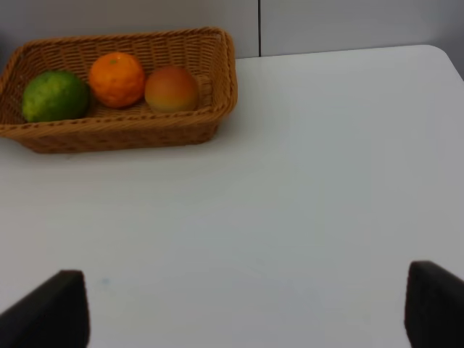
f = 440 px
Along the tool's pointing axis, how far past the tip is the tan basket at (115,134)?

0.395m

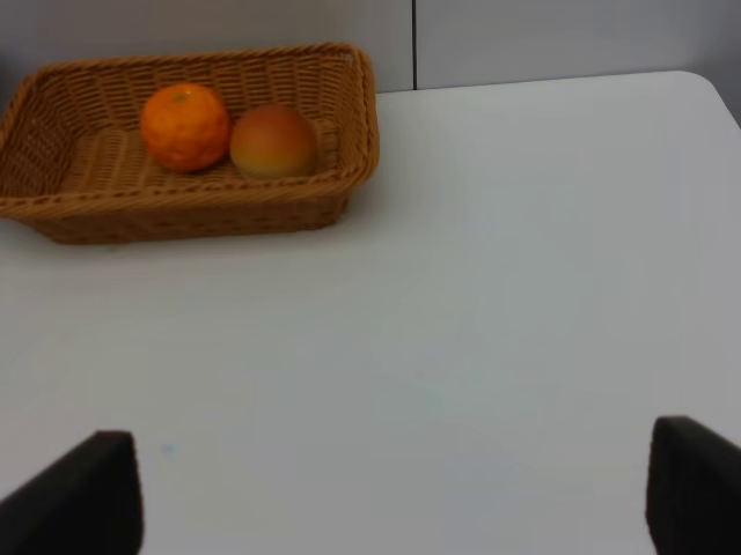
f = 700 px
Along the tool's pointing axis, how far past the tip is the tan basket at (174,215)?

0.396m

